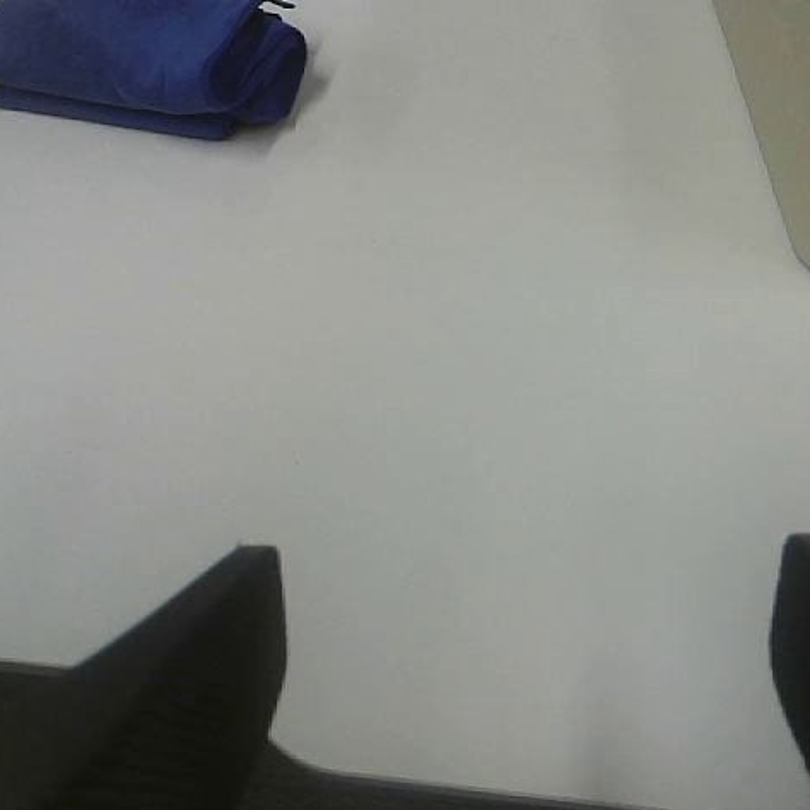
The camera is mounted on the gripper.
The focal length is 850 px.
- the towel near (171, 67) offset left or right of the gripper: left by 18.2 cm
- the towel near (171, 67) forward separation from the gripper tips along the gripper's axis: 40.1 cm
